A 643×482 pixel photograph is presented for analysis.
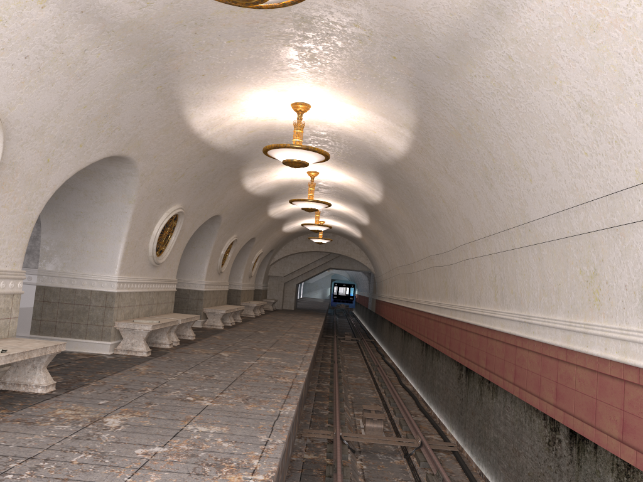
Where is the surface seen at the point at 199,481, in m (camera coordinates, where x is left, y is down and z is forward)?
(0.80, 1.57, 3.65)

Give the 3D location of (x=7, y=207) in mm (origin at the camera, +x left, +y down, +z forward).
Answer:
(3179, -340, 5633)

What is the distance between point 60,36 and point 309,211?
8500 mm

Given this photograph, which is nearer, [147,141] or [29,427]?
[29,427]

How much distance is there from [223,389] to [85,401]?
168 cm

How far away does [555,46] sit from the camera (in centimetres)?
385

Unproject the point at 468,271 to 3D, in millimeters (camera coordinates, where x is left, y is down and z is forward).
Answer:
(-2302, 478, 8744)

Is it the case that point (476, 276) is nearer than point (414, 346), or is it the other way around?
point (476, 276)

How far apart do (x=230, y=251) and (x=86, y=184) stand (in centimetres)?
869

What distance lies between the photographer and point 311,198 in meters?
13.0

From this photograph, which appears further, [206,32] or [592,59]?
[206,32]

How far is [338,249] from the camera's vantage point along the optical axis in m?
27.4

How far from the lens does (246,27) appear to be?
5.83 m

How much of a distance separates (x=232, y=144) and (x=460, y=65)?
17.7ft

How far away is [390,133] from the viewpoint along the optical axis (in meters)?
8.28

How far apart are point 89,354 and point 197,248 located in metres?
6.41

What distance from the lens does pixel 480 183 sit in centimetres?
680

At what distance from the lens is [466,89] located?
17.8ft

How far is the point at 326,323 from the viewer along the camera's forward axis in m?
36.8

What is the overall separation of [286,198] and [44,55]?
11.5m

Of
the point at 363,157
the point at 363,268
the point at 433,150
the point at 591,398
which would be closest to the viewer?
the point at 591,398

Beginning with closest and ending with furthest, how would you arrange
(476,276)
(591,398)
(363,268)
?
(591,398) → (476,276) → (363,268)

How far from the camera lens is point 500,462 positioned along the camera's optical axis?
22.8ft
